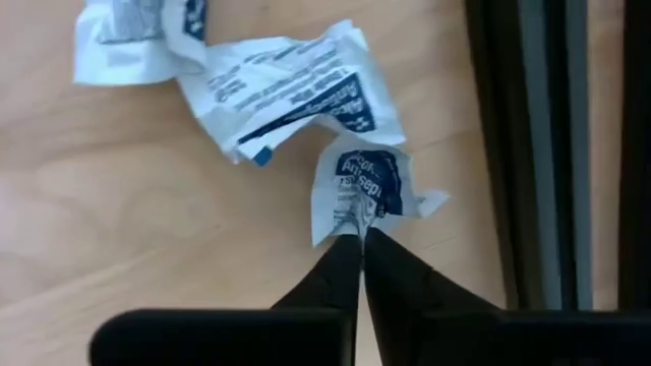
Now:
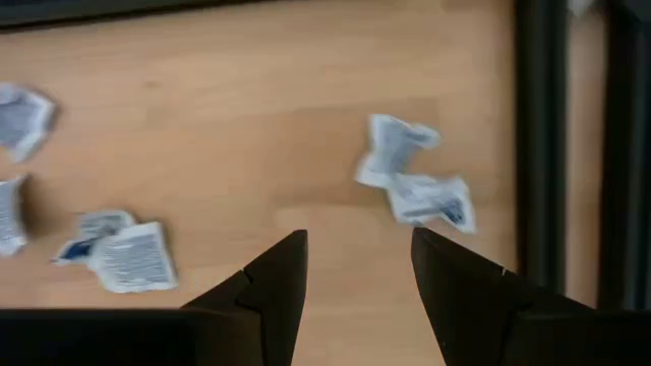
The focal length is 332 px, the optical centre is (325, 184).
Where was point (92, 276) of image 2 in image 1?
out of view
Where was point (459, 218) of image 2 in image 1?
[365, 120]
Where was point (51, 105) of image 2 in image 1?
out of view
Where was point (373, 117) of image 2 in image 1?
out of view
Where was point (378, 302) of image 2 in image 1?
hidden
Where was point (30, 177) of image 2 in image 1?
out of view
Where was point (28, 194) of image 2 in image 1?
out of view
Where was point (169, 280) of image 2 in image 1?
out of view
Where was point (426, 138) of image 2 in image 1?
out of view
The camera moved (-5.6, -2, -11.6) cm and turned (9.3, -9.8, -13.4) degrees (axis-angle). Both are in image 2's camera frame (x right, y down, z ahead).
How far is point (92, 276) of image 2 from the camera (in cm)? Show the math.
In image 1: out of view, so can't triangulate
Estimated depth ≈ 22.4 cm
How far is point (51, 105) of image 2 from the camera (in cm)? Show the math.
In image 1: out of view, so can't triangulate
Estimated depth ≈ 20.2 cm
